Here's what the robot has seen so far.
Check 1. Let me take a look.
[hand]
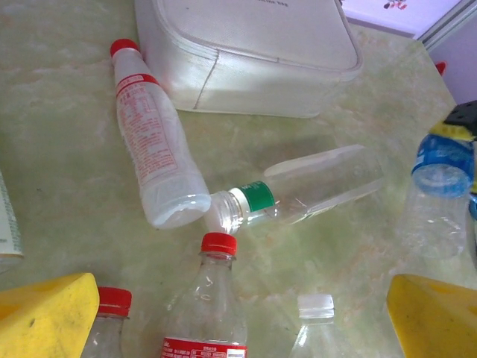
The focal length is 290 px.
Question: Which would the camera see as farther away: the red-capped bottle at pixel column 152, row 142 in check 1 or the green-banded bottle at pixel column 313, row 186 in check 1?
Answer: The green-banded bottle.

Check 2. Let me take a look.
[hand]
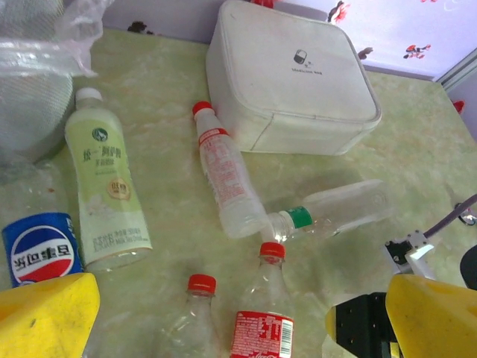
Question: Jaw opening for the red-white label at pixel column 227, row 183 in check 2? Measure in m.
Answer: About 0.040 m.

